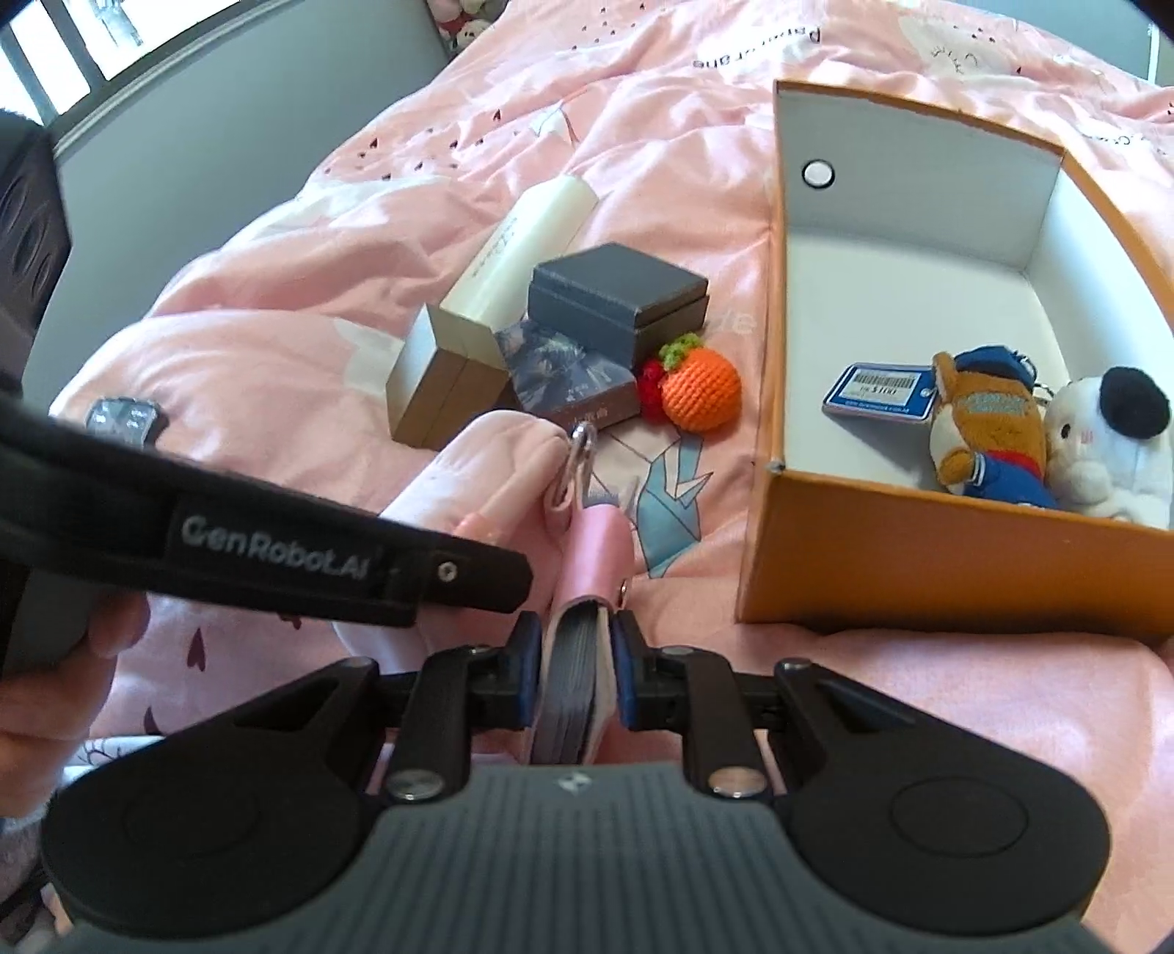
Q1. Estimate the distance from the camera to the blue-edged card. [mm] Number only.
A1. 237

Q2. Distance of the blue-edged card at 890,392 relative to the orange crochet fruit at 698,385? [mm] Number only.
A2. 98

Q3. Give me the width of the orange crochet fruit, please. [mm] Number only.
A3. 49

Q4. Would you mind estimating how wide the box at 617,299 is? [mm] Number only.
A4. 88

